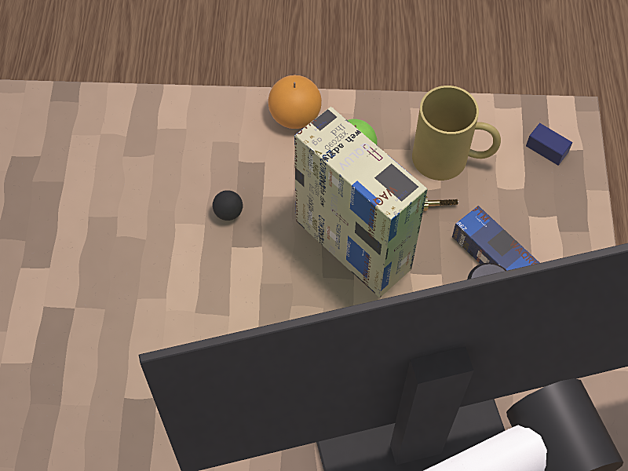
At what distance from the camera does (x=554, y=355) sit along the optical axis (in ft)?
3.578

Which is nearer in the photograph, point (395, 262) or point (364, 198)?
point (364, 198)

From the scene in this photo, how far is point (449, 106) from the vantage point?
1381 mm

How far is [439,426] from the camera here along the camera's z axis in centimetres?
111.9

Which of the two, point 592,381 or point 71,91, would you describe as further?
point 71,91

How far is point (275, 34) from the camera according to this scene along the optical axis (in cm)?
268.4

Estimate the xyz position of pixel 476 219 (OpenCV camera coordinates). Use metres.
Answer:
(0.208, -0.021, 1.339)

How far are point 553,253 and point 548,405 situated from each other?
0.606 meters

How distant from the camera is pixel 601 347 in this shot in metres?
1.107

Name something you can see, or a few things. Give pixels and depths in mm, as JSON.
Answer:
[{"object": "block", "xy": [549, 144], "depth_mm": 1407}, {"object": "bolt", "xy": [439, 202], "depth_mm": 1379}]

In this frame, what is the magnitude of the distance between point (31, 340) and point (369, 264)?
0.429 meters

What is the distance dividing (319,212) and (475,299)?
0.422 meters

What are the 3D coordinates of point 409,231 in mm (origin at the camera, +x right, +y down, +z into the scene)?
(112, -5, 1225)

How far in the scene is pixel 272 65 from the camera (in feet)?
8.654

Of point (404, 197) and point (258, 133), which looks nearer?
point (404, 197)

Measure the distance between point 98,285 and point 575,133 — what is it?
68.0cm

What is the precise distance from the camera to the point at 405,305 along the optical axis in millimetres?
874

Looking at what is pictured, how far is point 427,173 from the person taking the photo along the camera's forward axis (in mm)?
1405
